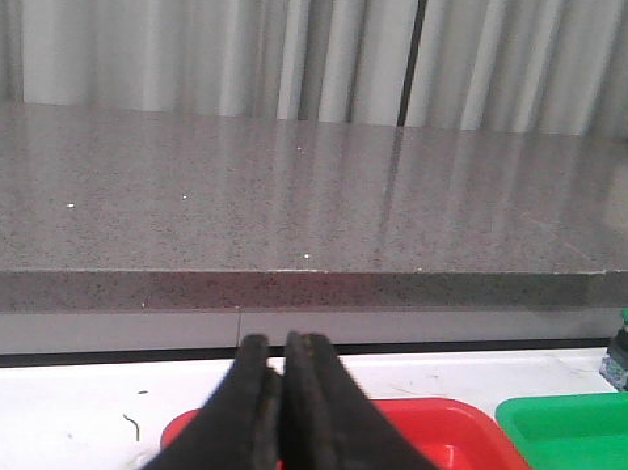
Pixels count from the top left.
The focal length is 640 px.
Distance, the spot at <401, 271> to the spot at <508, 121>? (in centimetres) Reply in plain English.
The spot at <401, 271> and the spot at <508, 121> are 84.0 cm apart.
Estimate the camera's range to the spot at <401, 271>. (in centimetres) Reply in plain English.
From the lens, the spot at <401, 271> is about 62.2 cm away.
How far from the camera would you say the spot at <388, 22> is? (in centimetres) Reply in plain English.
The spot at <388, 22> lies at roughly 118.7 cm from the camera.
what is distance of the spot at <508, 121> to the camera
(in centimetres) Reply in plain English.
Relative to the camera, the spot at <508, 121> sits at a depth of 135.2 cm.
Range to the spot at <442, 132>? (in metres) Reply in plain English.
The spot at <442, 132> sits 1.284 m from the camera.
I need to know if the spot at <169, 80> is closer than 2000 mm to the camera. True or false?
True.
